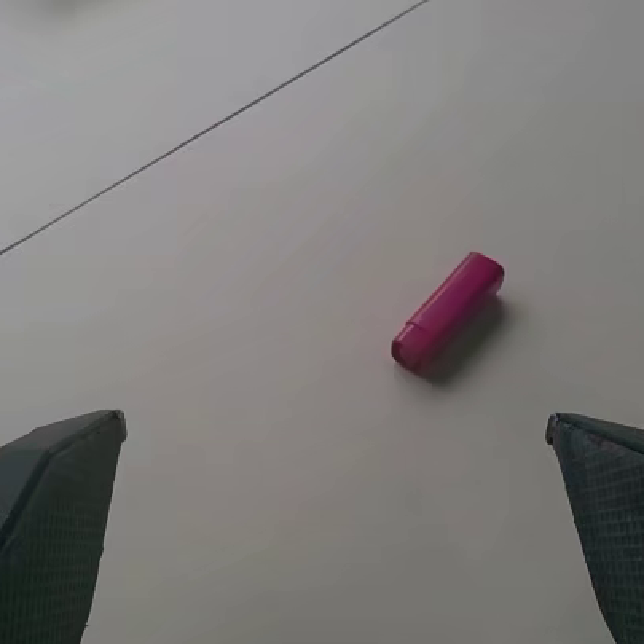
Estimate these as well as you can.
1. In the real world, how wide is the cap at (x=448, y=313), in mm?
I'd estimate 11 millimeters.
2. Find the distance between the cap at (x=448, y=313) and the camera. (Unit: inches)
Somewhere near 6.0 inches.
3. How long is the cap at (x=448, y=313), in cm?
My estimate is 3.5 centimeters.
